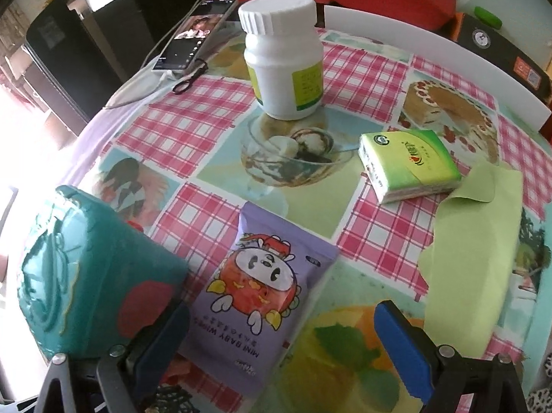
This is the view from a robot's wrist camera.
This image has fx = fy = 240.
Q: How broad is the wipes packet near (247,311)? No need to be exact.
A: around 5 cm
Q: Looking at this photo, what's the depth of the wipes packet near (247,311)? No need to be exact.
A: around 12 cm
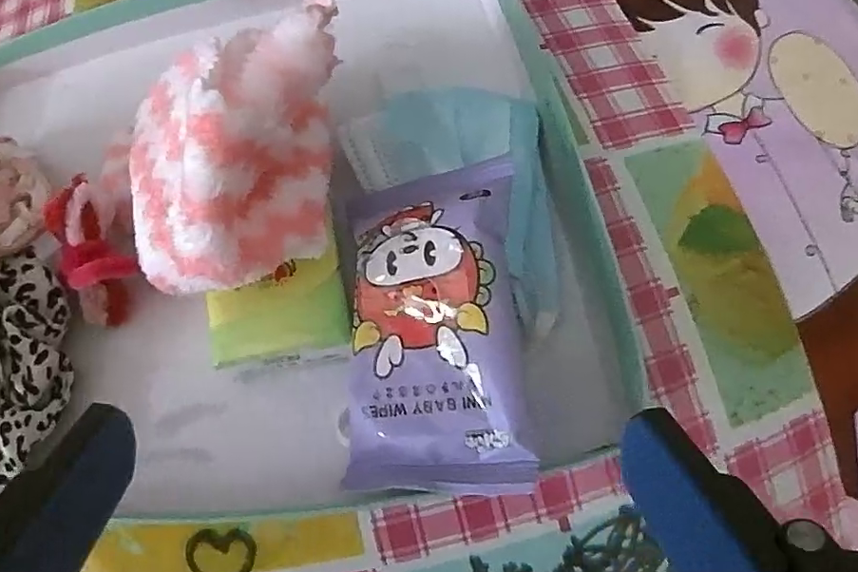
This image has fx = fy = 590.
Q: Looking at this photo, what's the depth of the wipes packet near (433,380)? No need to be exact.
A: around 16 cm
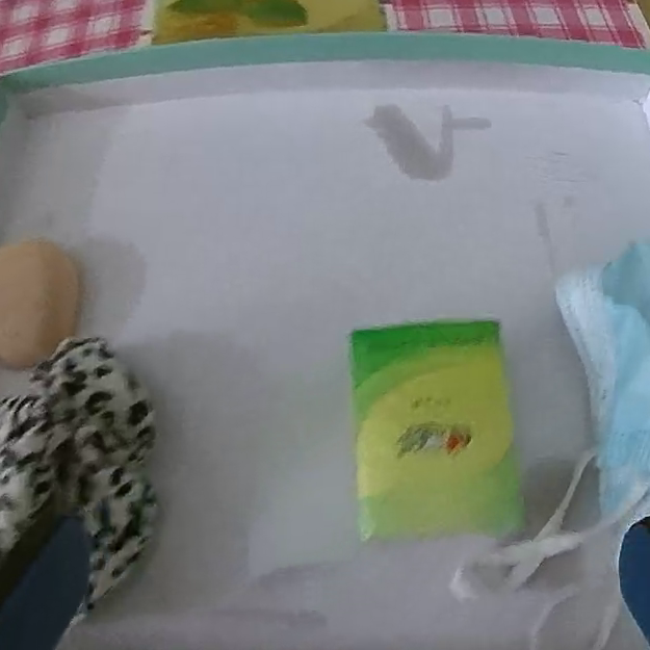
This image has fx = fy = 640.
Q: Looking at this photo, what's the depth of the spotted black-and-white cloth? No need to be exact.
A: around 17 cm
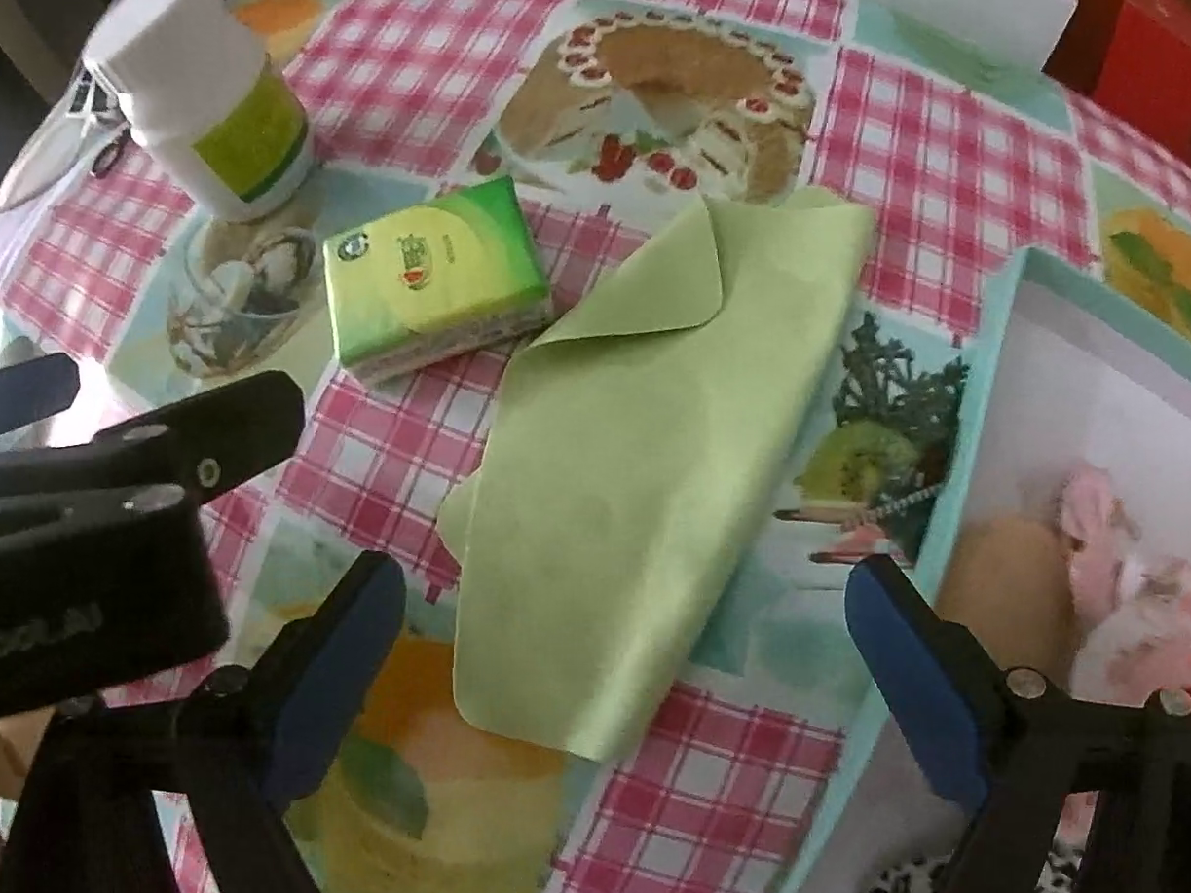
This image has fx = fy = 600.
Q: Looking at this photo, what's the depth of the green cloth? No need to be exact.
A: around 16 cm
